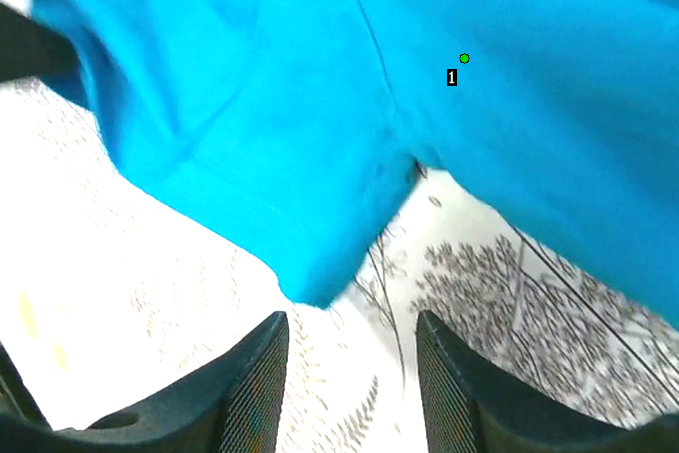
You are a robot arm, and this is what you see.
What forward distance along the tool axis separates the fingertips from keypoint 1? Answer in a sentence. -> The approach-axis offset between the TCP and keypoint 1 is 1.0 inches.
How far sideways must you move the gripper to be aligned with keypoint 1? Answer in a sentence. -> Taken left-right from the claw, keypoint 1 is located 1.0 inches right.
